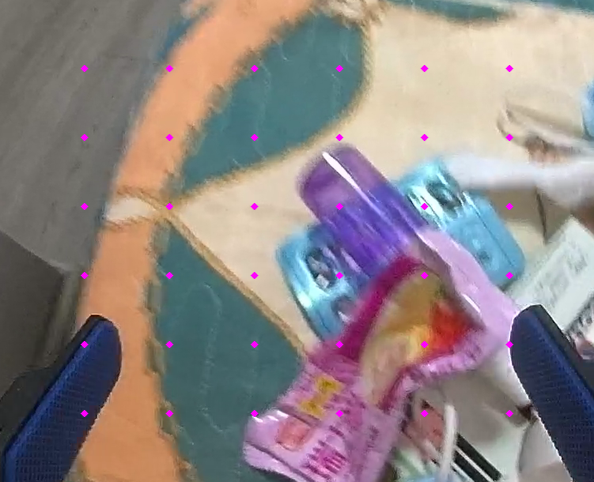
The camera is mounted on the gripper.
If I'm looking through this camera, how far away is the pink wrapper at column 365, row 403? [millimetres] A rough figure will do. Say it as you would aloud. one hundred sixty-one millimetres
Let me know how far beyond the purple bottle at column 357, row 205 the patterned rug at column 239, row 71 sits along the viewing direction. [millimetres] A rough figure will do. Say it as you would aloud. sixty-nine millimetres
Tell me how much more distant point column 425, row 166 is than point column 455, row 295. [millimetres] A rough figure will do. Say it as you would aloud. eighty-two millimetres
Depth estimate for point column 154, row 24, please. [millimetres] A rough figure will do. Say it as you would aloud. six hundred one millimetres
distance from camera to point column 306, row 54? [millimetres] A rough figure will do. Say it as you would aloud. two hundred sixty-one millimetres
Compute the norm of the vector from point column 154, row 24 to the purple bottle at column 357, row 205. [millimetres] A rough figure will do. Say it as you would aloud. five hundred forty-six millimetres
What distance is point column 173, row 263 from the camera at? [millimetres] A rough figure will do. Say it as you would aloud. two hundred twenty-one millimetres
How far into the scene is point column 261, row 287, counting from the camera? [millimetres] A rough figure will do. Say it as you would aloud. two hundred fifteen millimetres
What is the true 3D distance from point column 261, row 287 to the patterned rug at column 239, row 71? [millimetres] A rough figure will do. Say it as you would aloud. one hundred twenty-three millimetres
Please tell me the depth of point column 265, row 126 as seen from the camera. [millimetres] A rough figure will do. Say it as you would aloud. two hundred forty-six millimetres
